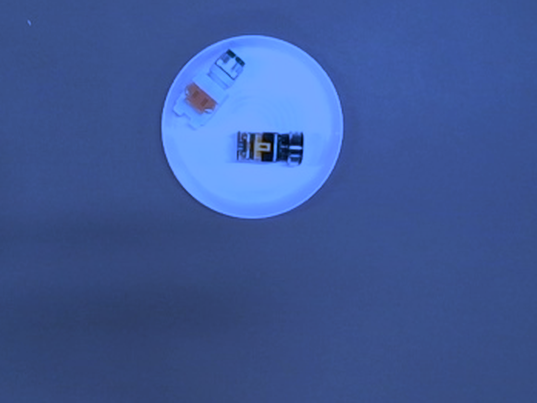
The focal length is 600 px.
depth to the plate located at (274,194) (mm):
625
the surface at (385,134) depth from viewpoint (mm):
624
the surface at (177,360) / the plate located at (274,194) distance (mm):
214
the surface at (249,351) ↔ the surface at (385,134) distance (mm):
274
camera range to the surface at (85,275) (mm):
640
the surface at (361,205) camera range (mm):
632
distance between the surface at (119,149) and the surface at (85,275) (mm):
143
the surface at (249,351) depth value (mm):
651
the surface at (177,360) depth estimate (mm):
652
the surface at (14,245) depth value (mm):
636
